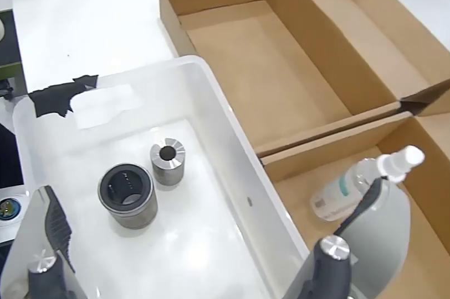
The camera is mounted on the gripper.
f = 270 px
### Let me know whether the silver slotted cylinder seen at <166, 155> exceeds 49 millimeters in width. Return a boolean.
false

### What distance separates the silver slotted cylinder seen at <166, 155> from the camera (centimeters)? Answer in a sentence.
The z-distance from the camera to the silver slotted cylinder seen at <166, 155> is 29.6 centimeters.

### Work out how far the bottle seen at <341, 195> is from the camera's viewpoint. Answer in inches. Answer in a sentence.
The bottle seen at <341, 195> lies at roughly 10.2 inches from the camera.

